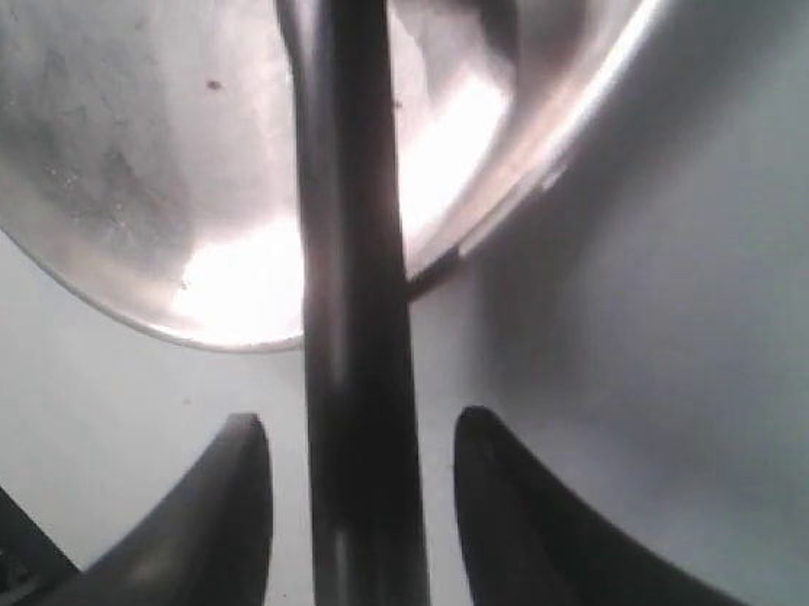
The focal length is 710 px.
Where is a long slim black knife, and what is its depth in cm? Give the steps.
Position in the image: (359, 364)
Edge pixels: (303, 335), (409, 327)
Span in pixels = √((409 - 303)² + (335 - 327)²) = 106 px
Physical span ≈ 1.7 cm
Distance = focal length × physical span / span in pixels = 710 × 1.7 / 106 = 11.4 cm
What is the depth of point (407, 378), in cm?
11.0
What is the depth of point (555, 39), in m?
0.11
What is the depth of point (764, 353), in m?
0.10
